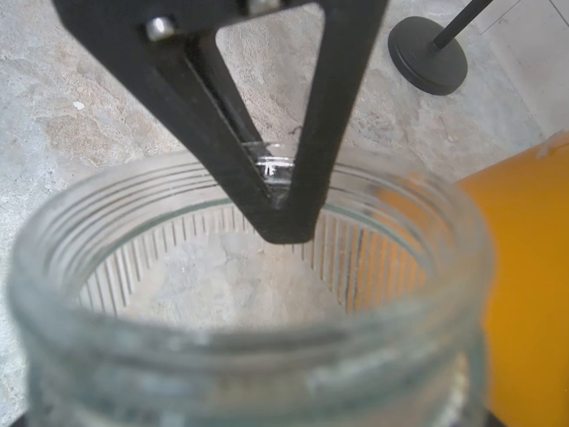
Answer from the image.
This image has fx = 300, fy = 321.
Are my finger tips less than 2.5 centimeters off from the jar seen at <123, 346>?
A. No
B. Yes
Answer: A
